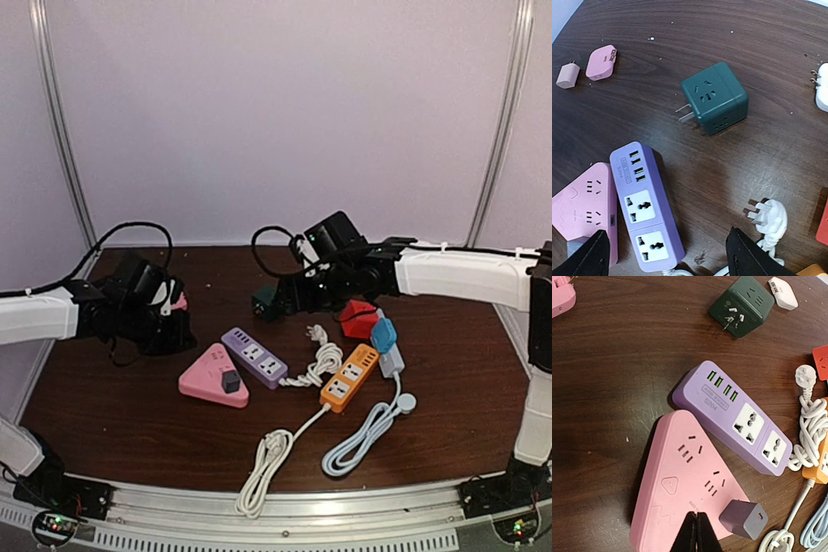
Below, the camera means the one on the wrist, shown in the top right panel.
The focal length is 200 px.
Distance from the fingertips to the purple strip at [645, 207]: 0.13 m.
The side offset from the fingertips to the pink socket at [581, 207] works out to 0.11 m to the left.
